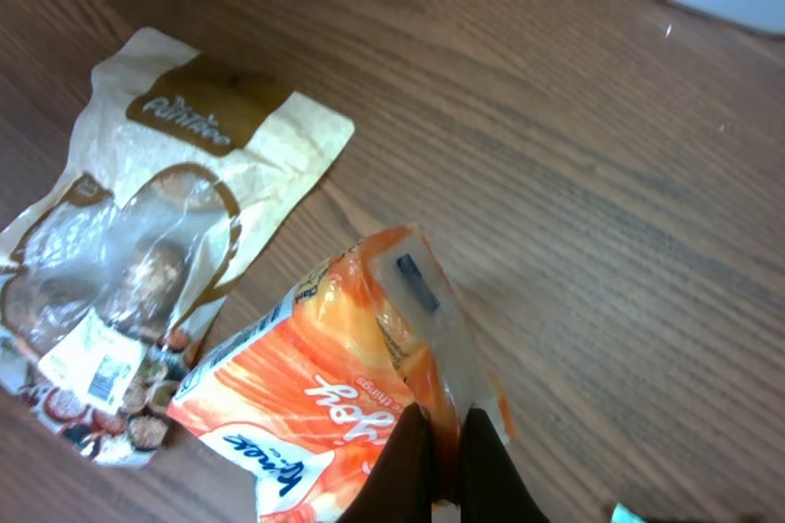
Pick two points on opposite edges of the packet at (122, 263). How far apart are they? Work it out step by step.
Physical size: about 21.2 cm
Edges: (31, 410), (241, 72)
Size in the image = sqrt((241 - 31)^2 + (410 - 72)^2) = 398 px
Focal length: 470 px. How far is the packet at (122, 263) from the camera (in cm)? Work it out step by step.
Distance = focal length * physical size / size in the image = 470 * 21.2 / 398 = 25.0 cm
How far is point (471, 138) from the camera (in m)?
0.269
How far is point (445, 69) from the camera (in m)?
0.277
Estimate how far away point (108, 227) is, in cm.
26.4
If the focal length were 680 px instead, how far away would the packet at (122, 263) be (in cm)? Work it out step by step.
Distance = focal length * physical size / size in the image = 680 * 21.2 / 398 = 36.2 cm
